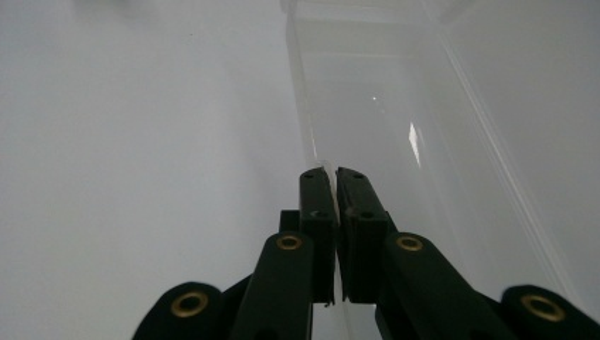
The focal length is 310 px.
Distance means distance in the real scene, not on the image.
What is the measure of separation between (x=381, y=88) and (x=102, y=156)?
0.180 metres

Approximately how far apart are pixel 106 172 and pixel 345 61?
0.170m

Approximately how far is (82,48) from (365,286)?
257 millimetres

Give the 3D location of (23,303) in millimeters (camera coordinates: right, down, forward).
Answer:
(-125, 61, 139)

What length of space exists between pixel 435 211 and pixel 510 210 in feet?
0.140

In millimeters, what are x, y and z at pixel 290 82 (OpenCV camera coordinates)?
(-6, -59, 210)

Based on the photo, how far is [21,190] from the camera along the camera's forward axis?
167mm

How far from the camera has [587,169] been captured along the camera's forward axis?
0.594 feet

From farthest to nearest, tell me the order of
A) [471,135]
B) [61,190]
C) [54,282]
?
[471,135] > [61,190] > [54,282]

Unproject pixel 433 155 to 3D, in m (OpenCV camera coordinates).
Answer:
(0.081, -0.009, 0.186)

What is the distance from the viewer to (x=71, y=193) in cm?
16.6

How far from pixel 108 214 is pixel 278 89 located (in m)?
0.124

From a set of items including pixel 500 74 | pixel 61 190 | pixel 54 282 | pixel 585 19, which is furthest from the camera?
pixel 585 19

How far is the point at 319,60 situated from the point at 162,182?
135 mm

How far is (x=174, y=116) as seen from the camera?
19.4 centimetres

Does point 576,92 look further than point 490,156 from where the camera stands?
Yes

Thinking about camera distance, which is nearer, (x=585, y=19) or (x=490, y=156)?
(x=490, y=156)

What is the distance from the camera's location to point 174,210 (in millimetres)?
163

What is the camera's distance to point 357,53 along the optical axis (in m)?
0.226

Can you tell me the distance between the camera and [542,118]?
20.2 cm

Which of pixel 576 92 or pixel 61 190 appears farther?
pixel 576 92

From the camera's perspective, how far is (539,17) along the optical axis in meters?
0.254

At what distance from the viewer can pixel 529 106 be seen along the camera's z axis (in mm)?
206
